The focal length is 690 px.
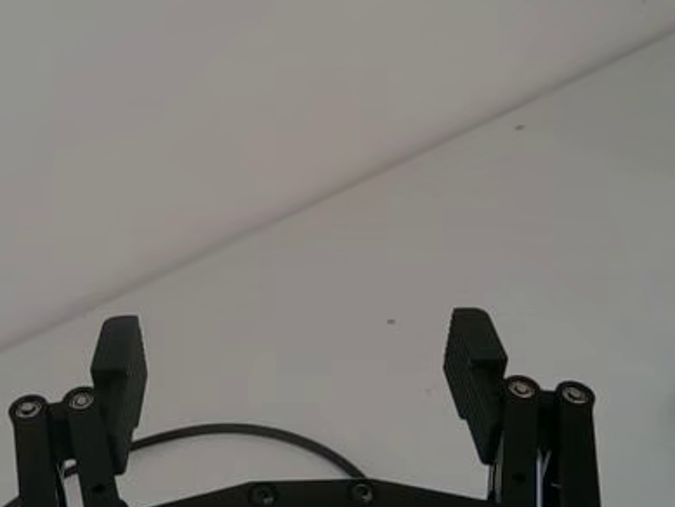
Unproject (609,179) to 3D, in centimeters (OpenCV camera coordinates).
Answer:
(20.6, -5.5, 54.4)

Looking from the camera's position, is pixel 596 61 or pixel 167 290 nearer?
pixel 167 290

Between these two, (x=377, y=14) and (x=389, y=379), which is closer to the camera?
(x=389, y=379)

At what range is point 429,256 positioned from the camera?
505mm

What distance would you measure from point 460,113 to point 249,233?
0.243m

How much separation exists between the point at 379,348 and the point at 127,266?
199mm

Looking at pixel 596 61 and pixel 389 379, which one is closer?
pixel 389 379

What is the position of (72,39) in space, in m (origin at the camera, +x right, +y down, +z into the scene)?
(-0.169, -0.137, 0.429)

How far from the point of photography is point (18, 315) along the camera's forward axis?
454 mm

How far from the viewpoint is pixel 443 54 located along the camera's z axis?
0.624 m

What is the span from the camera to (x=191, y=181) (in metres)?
0.508

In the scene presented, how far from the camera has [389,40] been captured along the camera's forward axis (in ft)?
1.905

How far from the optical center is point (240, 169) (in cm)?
53.2

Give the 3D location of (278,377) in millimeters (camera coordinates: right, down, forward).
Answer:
(-37, 77, 417)

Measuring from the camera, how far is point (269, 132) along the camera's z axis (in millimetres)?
539

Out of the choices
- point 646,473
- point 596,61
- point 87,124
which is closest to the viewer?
point 646,473

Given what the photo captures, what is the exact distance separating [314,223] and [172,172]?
0.418 feet

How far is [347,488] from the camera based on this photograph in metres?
0.111

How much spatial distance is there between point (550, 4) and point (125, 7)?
424mm

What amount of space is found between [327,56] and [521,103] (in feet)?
0.795

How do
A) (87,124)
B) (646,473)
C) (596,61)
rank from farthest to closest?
(596,61) → (87,124) → (646,473)

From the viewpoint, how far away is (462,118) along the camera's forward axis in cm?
66.5

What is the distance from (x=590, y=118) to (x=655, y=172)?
0.111 m
